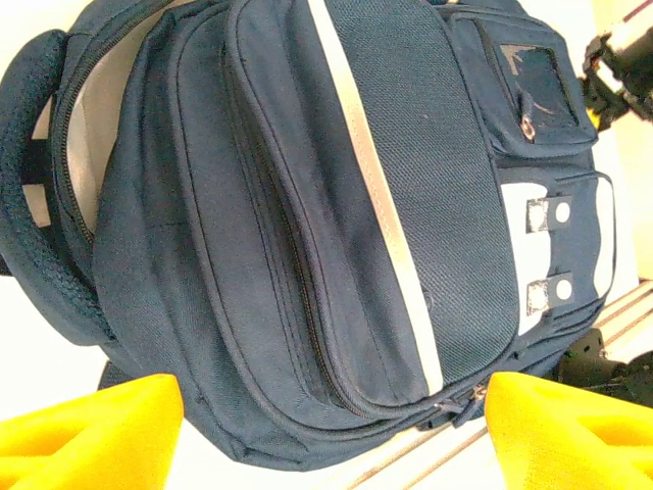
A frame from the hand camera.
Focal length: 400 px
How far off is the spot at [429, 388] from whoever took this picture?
Roughly 20 centimeters.

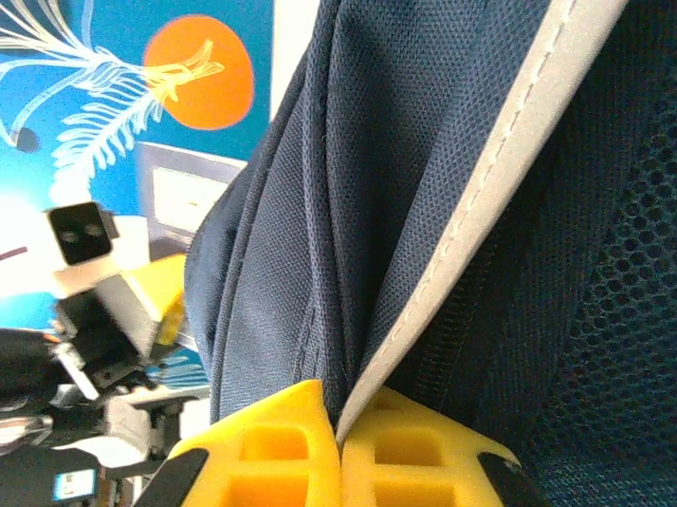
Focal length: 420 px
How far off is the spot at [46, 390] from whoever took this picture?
Roughly 30 centimeters.

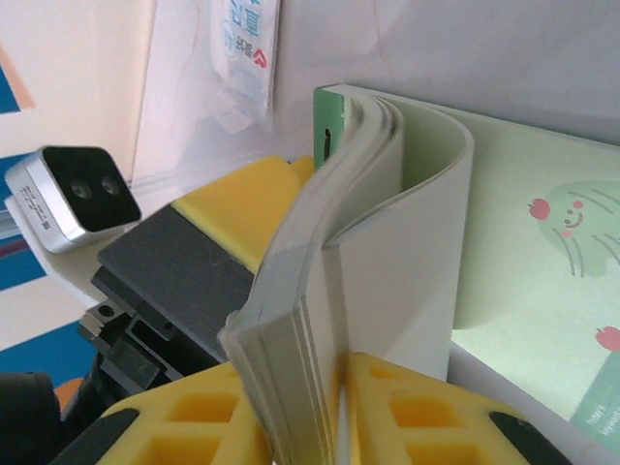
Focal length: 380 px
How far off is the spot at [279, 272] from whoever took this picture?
Roughly 7 centimeters.

